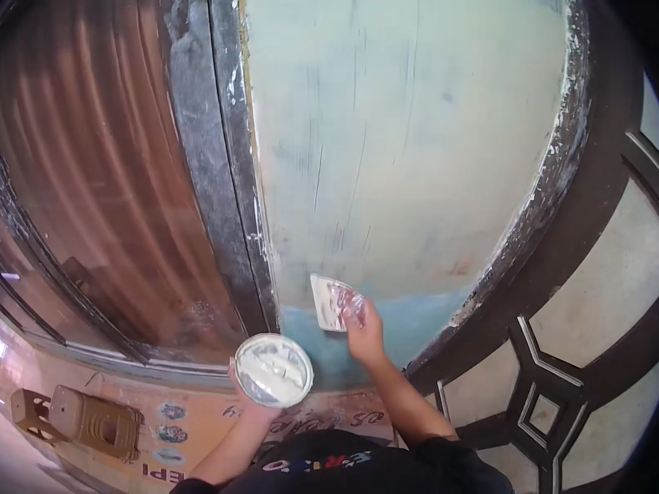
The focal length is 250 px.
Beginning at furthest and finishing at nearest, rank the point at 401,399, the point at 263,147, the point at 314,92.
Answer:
the point at 401,399, the point at 263,147, the point at 314,92

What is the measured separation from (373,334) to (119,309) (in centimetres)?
138.9

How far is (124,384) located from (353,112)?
2032 millimetres

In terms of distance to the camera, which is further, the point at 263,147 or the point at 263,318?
the point at 263,318

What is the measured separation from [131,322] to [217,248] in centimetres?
129.9

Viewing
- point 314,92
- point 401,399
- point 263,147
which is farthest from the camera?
point 401,399

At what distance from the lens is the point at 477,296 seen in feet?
2.128

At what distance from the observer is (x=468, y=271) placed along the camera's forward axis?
59.5 cm

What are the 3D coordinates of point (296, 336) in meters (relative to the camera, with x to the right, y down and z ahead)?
(-0.094, 0.262, 0.707)

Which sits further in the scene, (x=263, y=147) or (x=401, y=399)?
(x=401, y=399)

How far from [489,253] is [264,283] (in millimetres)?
565

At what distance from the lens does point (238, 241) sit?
1.480ft

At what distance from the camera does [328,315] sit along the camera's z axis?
48.8 cm

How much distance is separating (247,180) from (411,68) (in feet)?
0.954

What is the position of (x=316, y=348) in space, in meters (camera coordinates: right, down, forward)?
(-0.037, 0.345, 0.814)

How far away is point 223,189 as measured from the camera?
0.372m

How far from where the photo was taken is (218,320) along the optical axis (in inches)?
55.87

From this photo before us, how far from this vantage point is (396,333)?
0.878 meters

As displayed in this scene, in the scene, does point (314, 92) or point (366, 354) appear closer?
point (314, 92)

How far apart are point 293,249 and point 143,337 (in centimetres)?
163.6

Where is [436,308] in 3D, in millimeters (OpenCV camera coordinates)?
(343, 191, 737)

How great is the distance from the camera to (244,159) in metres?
0.334

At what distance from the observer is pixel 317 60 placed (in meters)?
0.248
